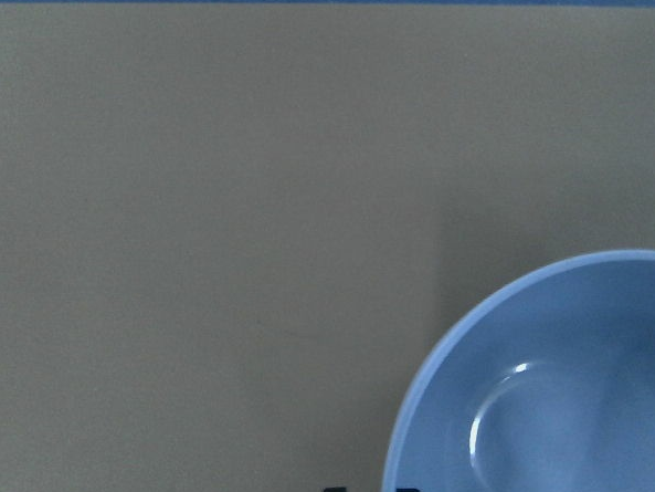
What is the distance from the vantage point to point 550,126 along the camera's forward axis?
0.734ft

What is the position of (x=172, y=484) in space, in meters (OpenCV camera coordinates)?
(-0.062, 0.095, 0.206)

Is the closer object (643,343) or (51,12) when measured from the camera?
(643,343)

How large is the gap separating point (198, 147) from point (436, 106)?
0.105m

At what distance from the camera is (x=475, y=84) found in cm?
22.5

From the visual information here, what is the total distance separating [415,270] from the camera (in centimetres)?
21.6

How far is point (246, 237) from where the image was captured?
216 mm

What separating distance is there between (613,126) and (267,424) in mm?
196

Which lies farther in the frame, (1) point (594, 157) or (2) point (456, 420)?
(1) point (594, 157)

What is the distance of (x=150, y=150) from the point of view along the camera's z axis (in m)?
0.219

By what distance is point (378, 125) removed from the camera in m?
0.222

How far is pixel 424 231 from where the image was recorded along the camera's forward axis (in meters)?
0.218

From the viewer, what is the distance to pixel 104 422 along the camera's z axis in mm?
208

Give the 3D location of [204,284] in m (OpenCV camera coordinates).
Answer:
(-0.051, 0.016, 0.214)

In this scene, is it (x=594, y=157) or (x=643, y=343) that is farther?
(x=594, y=157)

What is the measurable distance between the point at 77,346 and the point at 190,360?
4.6 cm

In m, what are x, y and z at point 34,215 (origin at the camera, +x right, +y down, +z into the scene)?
(-0.122, -0.013, 0.215)

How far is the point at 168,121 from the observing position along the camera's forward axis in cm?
22.0

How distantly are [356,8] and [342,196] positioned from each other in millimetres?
85

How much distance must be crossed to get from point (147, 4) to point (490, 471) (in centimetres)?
24.2

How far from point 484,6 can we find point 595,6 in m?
0.051
